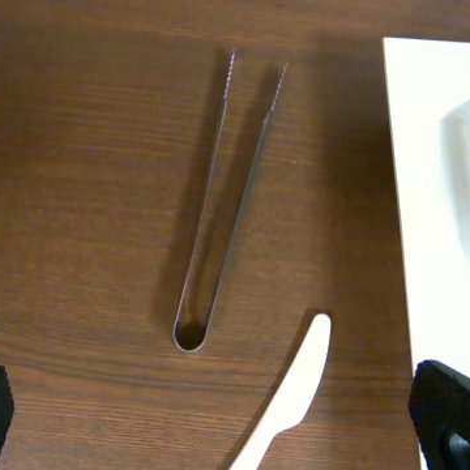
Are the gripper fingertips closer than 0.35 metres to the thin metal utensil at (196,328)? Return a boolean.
True
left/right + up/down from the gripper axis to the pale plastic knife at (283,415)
Right: 1.8 inches, then down: 6.0 inches
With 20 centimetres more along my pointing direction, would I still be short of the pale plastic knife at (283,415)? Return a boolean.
False
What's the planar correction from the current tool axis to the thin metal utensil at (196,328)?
Left: 0.5 inches, then down: 4.3 inches
